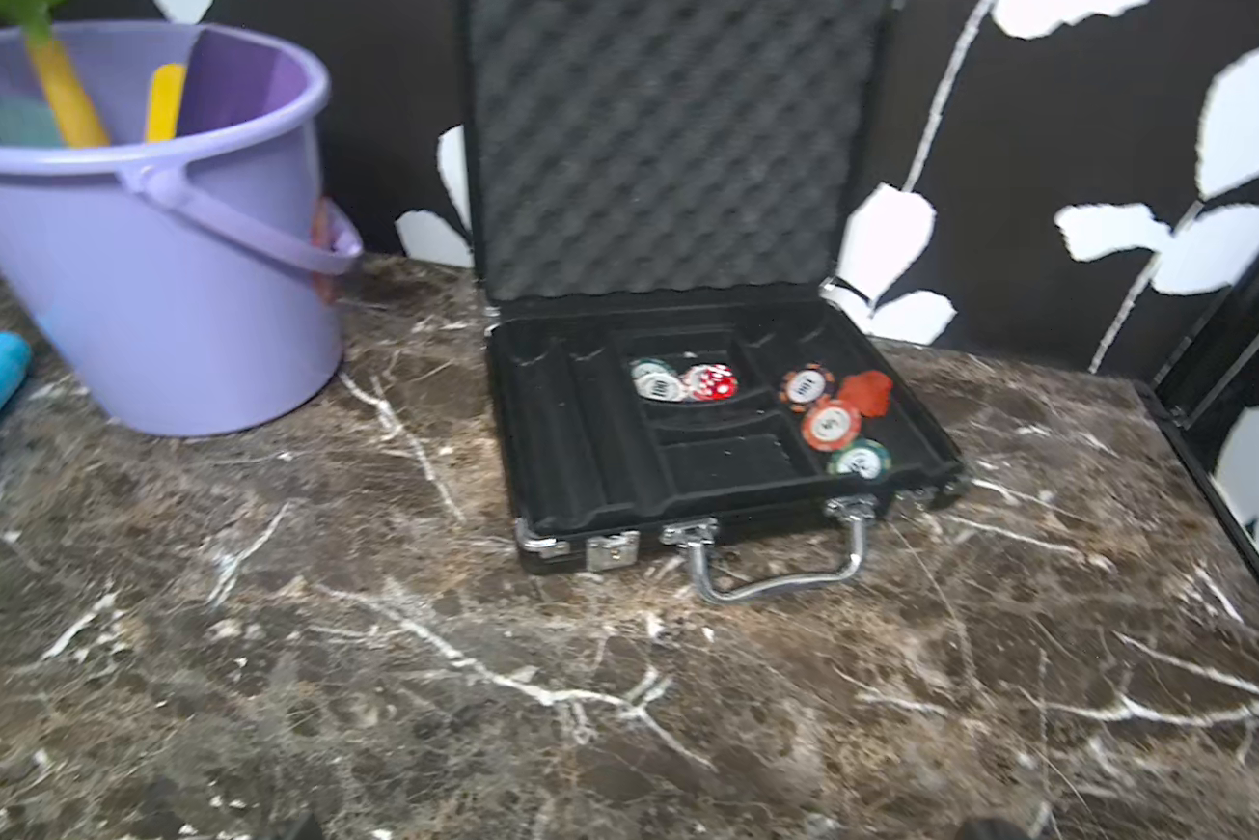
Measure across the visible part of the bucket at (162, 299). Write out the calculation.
Actual span ≈ 20.0 cm
Edges: (19, 301), (302, 48)
Span in pixels = sqrt((302 - 19)^2 + (301 - 48)^2) = 380 px
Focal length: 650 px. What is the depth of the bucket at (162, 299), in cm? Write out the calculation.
Distance from the camera = focal length * actual span / span in pixels = 650 * 20.0 / 380 = 34.2 cm
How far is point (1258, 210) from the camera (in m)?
0.516
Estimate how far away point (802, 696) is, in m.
0.344
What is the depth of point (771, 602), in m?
0.382
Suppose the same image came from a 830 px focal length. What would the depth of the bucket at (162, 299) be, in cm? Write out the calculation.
Distance from the camera = focal length * actual span / span in pixels = 830 * 20.0 / 380 = 43.7 cm
